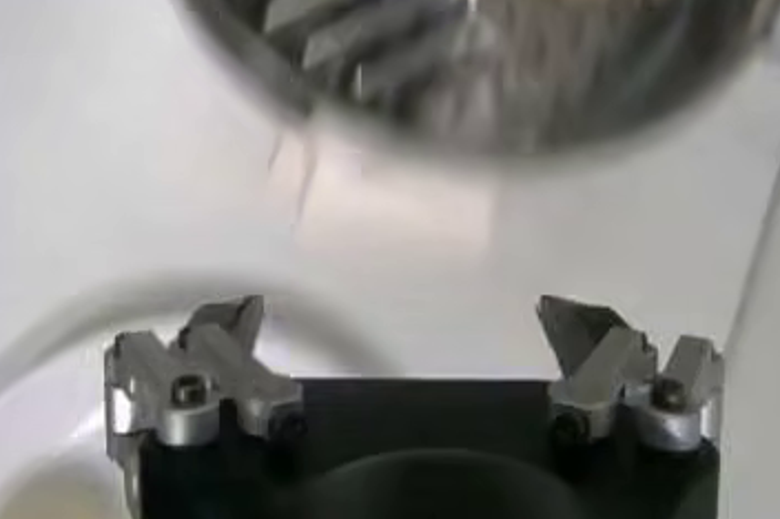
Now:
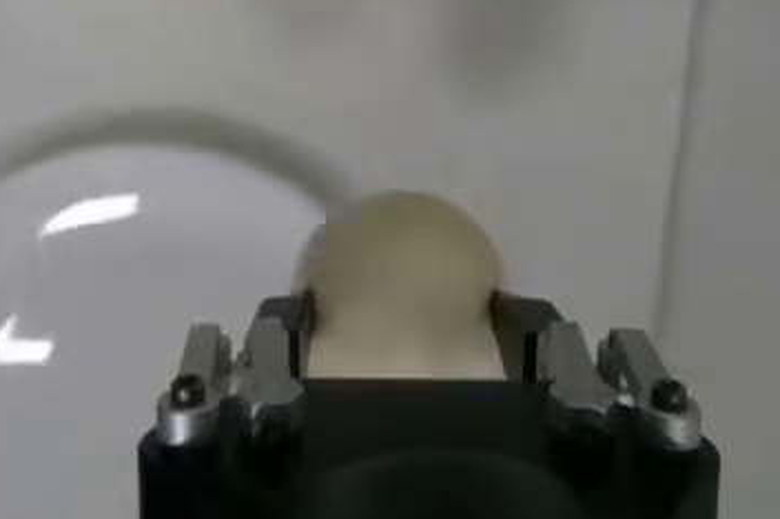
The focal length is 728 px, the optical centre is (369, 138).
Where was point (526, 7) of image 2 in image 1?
[588, 238]
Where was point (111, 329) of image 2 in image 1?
hidden
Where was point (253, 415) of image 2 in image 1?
on the gripper
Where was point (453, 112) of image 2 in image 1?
[503, 328]
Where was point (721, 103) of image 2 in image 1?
[758, 352]
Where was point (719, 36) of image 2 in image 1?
[767, 288]
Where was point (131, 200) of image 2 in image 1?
hidden
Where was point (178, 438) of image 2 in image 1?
on the gripper
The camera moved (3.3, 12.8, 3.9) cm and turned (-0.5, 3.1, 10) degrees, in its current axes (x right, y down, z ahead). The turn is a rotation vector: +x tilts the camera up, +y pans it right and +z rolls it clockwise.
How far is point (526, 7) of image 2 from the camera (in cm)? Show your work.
Match in image 1: (588, 238)
Lens distortion: small
Without the rotation = (588, 238) rotated by (0.5, -3.1, -10) degrees = (559, 195)
Parallax in y = 195 − 7 = 188 px
Pixels from centre = 195 − 138 = 57 px
Depth = (focal length × move down − pixels from centre × move ahead) / parallax = (728 × 12.8 − 57 × 3.9) / 188 = (9318.4 − 222.3) / 188 = 9096.1 / 188 = 48.4 cm
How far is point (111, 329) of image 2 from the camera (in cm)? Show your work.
Match in image 1: hidden, so can't triangulate
Depth ≈ 41.1 cm
